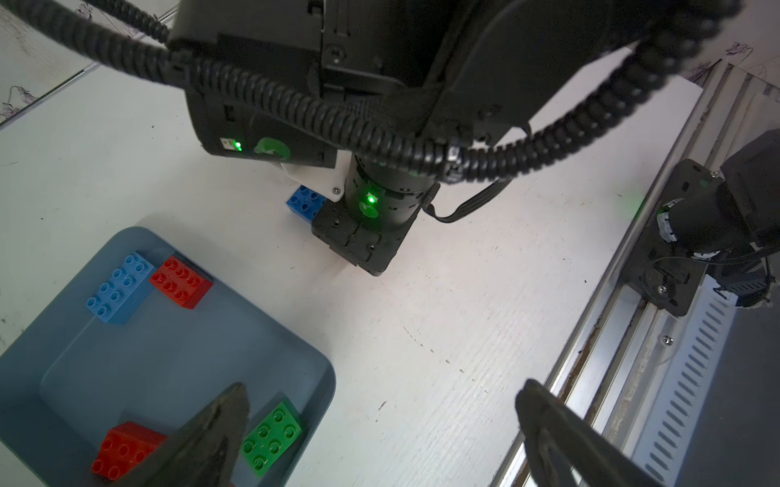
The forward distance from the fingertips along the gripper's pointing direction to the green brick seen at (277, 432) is 84 mm.
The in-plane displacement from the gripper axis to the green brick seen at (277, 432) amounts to 97 mm left and 167 mm down.
